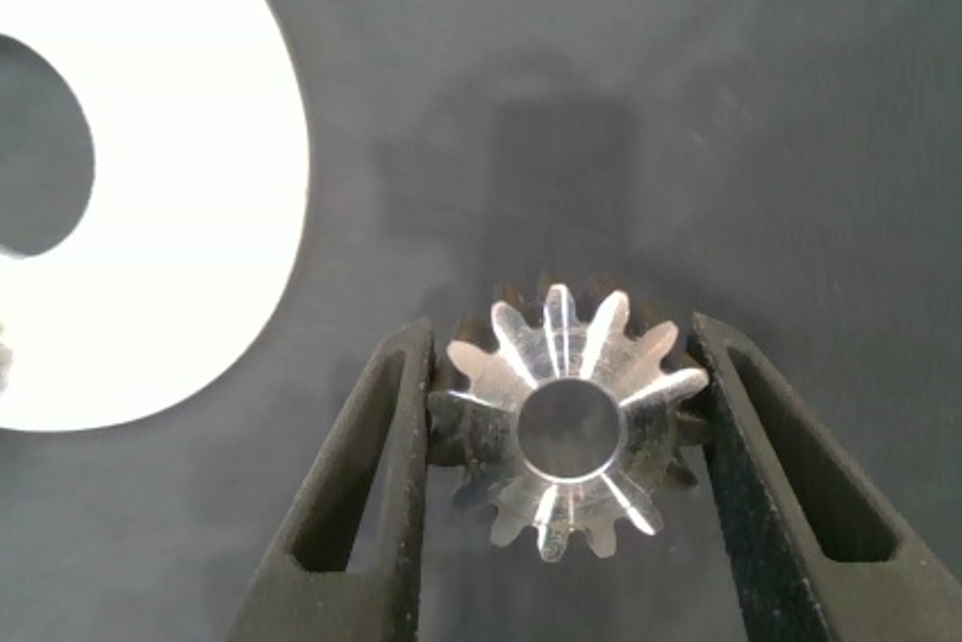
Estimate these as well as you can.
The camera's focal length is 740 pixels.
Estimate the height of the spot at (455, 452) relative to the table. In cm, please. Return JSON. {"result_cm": 7.6}
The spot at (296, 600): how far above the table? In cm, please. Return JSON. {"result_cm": 11.5}
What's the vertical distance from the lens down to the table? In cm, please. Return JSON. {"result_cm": 17.6}
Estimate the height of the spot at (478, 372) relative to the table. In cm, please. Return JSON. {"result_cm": 7.6}
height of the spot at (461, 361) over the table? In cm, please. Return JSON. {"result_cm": 7.5}
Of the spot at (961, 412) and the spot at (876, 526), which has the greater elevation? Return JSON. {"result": "spot at (876, 526)"}
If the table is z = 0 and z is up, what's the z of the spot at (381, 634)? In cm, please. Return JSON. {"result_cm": 11.8}
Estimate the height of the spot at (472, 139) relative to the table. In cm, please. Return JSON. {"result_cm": 0.0}
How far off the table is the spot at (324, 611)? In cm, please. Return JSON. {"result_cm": 11.6}
